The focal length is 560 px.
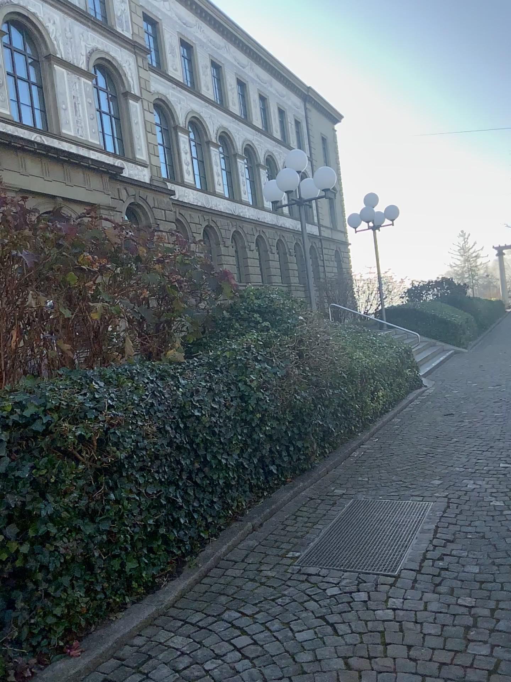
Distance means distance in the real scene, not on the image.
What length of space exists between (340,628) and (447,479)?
97.1 inches

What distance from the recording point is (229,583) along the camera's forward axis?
3.39 meters

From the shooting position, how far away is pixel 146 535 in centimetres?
344

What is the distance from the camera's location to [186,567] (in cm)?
365

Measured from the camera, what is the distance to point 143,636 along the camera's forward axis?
2873 mm

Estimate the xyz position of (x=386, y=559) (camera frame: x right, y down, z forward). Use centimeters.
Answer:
(82, 140, 351)

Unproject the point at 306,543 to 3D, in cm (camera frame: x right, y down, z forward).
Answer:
(36, 144, 388)

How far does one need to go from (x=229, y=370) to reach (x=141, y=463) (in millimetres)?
1554

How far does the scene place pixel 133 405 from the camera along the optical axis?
3.63 m

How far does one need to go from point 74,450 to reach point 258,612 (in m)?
1.32

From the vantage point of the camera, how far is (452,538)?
373 cm

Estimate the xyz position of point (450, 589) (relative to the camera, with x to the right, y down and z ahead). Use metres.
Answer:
(1.06, 1.39, 3.07)

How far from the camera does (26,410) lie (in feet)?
9.90

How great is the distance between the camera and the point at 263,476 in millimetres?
4988

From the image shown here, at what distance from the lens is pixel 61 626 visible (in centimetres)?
276

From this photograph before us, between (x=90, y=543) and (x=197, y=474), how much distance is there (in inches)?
47.9
